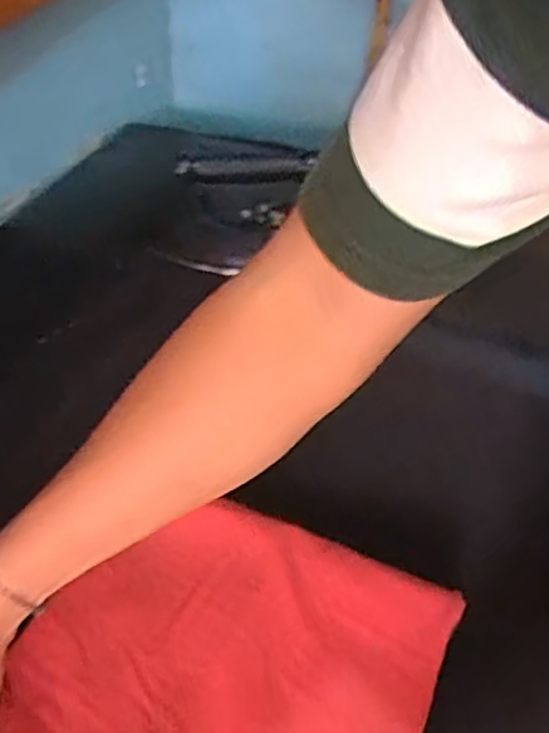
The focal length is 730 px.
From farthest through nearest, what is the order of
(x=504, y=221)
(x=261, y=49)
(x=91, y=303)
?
1. (x=261, y=49)
2. (x=91, y=303)
3. (x=504, y=221)

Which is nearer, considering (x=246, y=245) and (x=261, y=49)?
(x=246, y=245)

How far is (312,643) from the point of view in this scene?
0.504m

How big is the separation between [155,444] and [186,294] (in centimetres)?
50.6

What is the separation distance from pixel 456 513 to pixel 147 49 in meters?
0.951

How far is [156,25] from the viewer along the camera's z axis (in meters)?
1.259

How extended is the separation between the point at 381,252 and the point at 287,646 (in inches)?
12.25

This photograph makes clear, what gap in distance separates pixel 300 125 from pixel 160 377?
141.0 cm

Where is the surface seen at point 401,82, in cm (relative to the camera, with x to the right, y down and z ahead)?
(4.7, -10.5, 29.8)

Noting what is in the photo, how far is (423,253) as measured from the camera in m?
0.320

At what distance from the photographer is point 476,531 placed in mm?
714

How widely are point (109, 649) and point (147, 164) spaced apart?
2.874ft

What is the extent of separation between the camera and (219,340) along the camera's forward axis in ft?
1.200

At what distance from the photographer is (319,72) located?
5.397 feet

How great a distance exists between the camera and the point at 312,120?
1647mm

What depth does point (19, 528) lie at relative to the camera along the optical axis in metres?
0.379

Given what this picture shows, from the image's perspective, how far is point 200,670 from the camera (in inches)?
19.26

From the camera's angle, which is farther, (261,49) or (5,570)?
(261,49)

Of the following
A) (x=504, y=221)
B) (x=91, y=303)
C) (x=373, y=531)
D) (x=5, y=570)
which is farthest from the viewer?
(x=91, y=303)

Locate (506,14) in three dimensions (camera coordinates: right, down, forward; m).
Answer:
(0.076, -0.114, 0.266)

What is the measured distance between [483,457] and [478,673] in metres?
0.222

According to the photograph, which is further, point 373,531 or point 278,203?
point 278,203

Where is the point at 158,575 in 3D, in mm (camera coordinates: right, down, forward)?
(-88, 159, 532)
